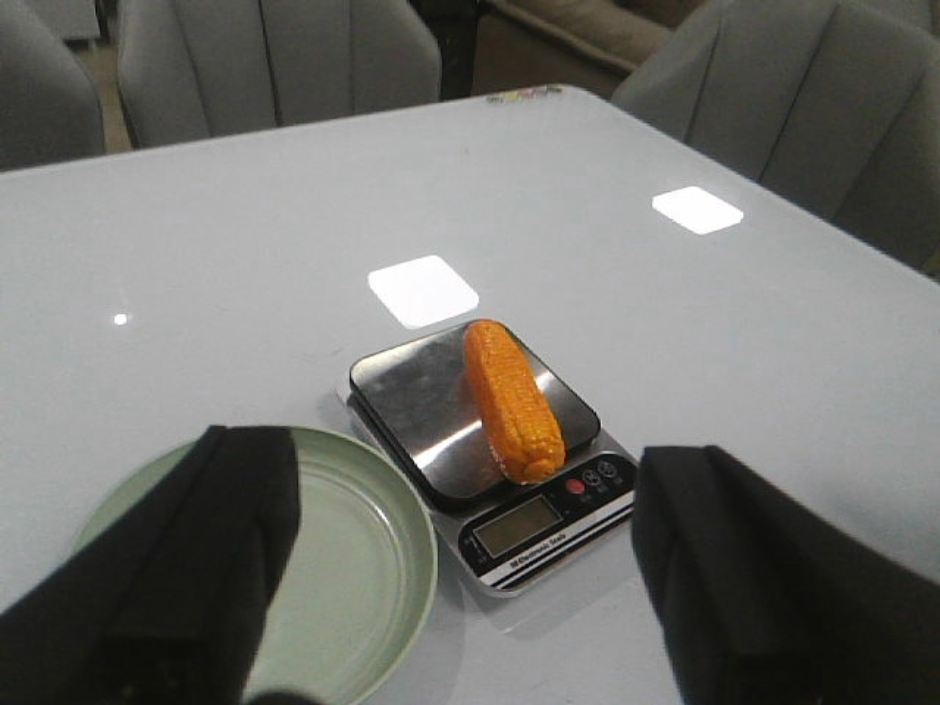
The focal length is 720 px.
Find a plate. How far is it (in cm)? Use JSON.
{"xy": [350, 605], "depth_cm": 40.0}
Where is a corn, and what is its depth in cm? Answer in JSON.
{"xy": [520, 425], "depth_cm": 42.7}
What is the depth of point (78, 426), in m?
0.49
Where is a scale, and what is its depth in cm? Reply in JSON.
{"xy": [510, 532], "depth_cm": 43.0}
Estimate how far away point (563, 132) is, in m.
0.97
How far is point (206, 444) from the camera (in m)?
0.10
